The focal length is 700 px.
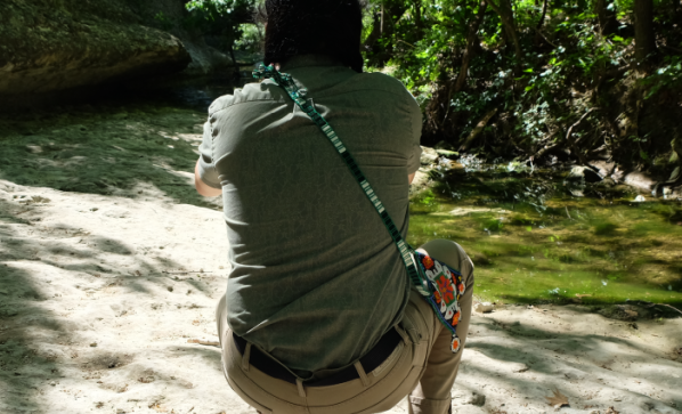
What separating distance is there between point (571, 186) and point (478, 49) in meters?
4.38

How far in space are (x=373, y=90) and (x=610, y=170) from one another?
8282mm

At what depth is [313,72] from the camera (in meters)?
1.88

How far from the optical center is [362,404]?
6.12 ft

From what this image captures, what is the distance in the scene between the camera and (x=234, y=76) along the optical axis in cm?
1689

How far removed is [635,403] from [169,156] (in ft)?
19.9

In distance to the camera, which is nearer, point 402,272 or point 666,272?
point 402,272

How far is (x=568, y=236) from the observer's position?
6.56 meters

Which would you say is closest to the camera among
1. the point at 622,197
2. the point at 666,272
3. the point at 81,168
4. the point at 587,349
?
the point at 587,349

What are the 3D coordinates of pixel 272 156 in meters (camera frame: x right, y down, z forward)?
(-0.17, -0.13, 1.78)

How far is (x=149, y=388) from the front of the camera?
275 cm

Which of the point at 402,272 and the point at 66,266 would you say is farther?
the point at 66,266

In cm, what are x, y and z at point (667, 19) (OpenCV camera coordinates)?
(470, -269, 998)

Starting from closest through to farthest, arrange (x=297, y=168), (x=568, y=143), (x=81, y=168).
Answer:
(x=297, y=168), (x=81, y=168), (x=568, y=143)

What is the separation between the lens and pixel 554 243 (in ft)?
20.8

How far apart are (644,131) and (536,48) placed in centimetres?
314

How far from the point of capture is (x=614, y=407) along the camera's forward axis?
3.09 m

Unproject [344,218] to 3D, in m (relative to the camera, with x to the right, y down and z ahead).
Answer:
(0.01, 0.03, 1.77)

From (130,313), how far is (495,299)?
97.4 inches

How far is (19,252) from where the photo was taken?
4.24m

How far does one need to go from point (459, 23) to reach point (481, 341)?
8.81m

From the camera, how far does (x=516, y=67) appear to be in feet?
37.5

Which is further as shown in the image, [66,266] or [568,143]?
[568,143]
